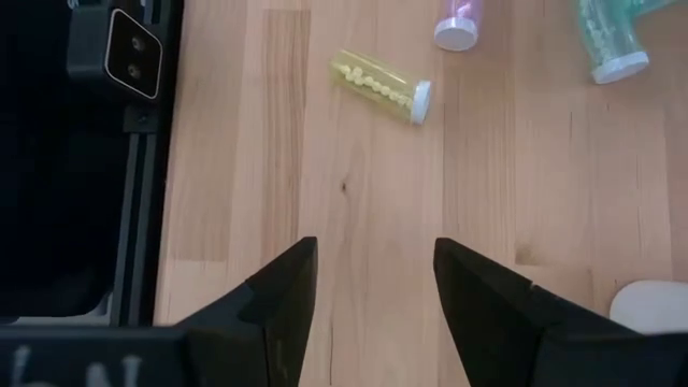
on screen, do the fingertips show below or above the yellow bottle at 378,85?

below

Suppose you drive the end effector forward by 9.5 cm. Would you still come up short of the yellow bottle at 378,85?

yes

